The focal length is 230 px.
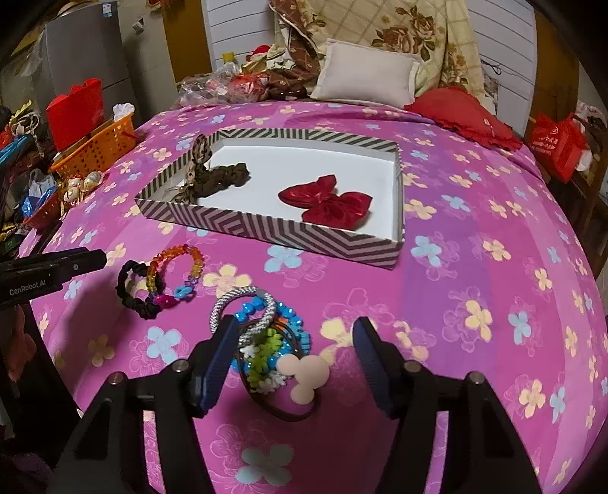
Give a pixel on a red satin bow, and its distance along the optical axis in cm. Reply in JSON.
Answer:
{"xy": [326, 201], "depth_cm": 23.3}

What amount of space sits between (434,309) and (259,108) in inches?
28.34

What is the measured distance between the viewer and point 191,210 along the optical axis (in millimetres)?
229

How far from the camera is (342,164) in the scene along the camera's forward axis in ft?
1.054

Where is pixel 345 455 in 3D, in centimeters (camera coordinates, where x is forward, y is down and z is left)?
(10.8, 12.6, -3.4)

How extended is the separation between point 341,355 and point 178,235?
0.726 ft

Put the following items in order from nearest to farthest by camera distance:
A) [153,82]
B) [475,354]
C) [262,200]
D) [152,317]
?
1. [475,354]
2. [152,317]
3. [262,200]
4. [153,82]

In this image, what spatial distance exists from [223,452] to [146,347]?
112mm

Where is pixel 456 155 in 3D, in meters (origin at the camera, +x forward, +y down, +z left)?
(0.357, -0.216, -0.337)

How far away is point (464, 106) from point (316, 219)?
714 millimetres

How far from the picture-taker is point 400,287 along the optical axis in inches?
7.34

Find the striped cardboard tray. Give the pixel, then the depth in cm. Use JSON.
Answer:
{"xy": [273, 228], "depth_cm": 20.8}

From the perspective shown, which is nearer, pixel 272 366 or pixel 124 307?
pixel 272 366

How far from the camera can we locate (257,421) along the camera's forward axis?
12.8cm

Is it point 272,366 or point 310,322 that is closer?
point 272,366

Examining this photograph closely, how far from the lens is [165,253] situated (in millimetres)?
223

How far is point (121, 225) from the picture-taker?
285 mm

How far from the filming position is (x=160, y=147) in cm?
49.4

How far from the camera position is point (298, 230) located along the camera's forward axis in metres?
0.198
